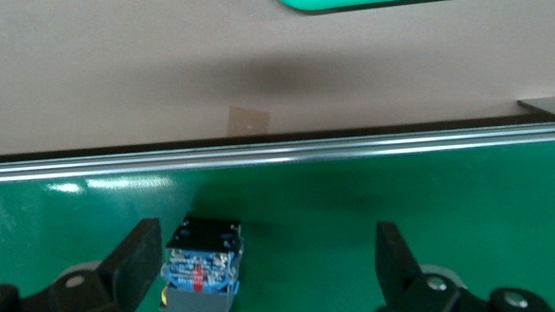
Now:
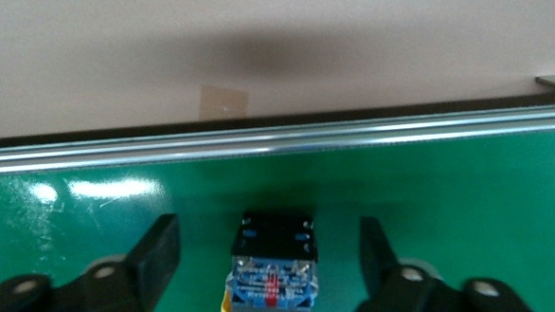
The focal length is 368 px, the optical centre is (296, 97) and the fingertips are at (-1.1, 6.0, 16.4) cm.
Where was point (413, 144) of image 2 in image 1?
[412, 155]
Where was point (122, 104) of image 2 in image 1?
[160, 122]
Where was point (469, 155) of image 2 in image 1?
[462, 163]
